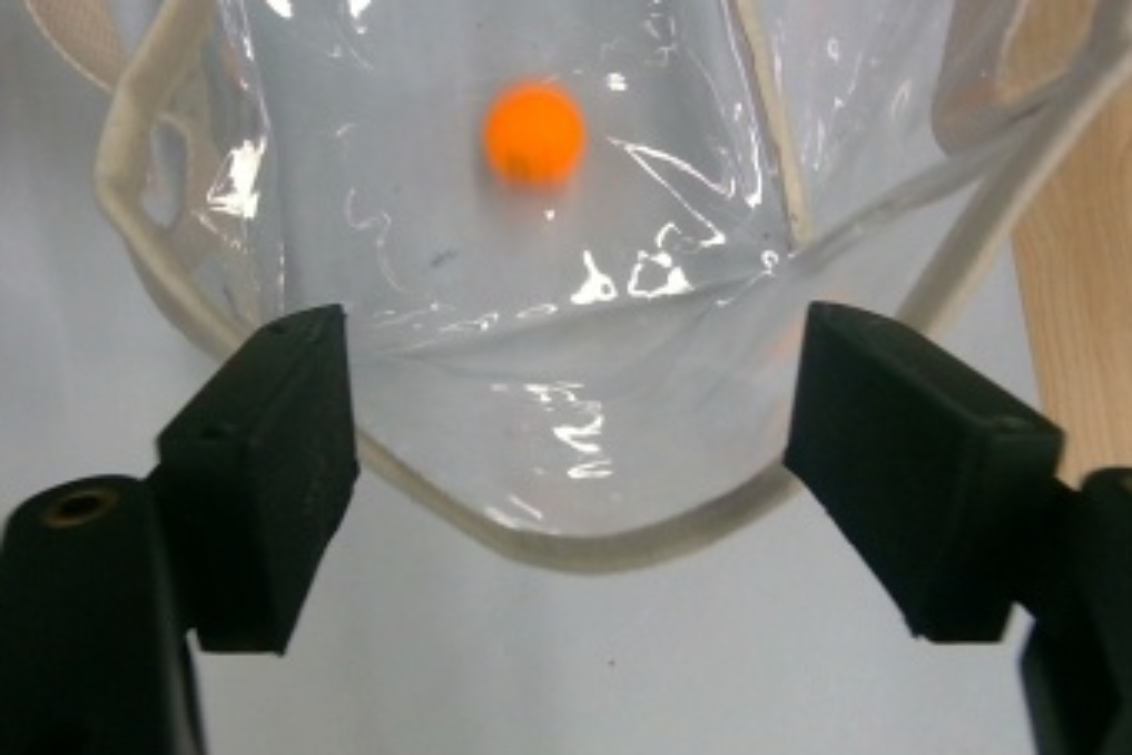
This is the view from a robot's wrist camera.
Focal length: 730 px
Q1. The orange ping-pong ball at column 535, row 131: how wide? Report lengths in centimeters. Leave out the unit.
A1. 4.3

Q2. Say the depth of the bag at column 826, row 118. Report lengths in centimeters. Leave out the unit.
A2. 31.5

